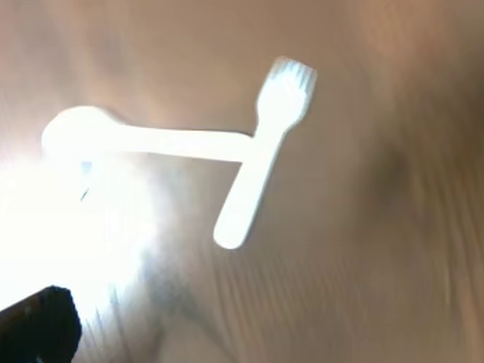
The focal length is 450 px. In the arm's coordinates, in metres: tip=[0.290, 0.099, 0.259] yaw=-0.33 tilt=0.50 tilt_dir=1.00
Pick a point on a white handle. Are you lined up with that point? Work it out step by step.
White handle: pixel (245, 195)
Spot straight below the gripper: (238, 206)
Gap right in the picture ≈ 0.005 m
Gap up in the picture ≈ 0.008 m
Picture right, in the arm's axes = (cos(yaw), sin(yaw)) = (cos(-0.33), sin(-0.33)) = (0.946, -0.324)
Picture up, in the arm's axes = (-sin(yaw), cos(yaw)) = (0.324, 0.946)
Move = gap right × picture right + gap up × picture up = 0.005 × (0.946, -0.324) + 0.008 × (0.324, 0.946) = (0.007, 0.006) m
Goal = tip + move = (0.290, 0.099) + (0.007, 0.006) = (0.297, 0.105) m
Distance to move = √(0.007² + 0.006²) = 0.009 m
Lined up (within 0.02 m)? 0.009 < 0.02, so yes
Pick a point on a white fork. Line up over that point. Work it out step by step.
White fork: pixel (285, 95)
Spot straight below the gripper: (238, 206)
Gap right in the picture ≈ 0.037 m
Gap up in the picture ≈ 0.090 m
Picture right, in the arm's axes = (cos(yaw), sin(yaw)) = (cos(-0.33), sin(-0.33)) = (0.946, -0.324)
Picture up, in the arm's axes = (-sin(yaw), cos(yaw)) = (0.324, 0.946)
Move = gap right × picture right + gap up × picture up = 0.037 × (0.946, -0.324) + 0.090 × (0.324, 0.946) = (0.064, 0.073) m
Goal = tip + move = (0.290, 0.099) + (0.064, 0.073) = (0.354, 0.172) m
Distance to move = √(0.064² + 0.073²) = 0.097 m
Lined up already (within 0.02 m)? 0.097 ≥ 0.02, so no
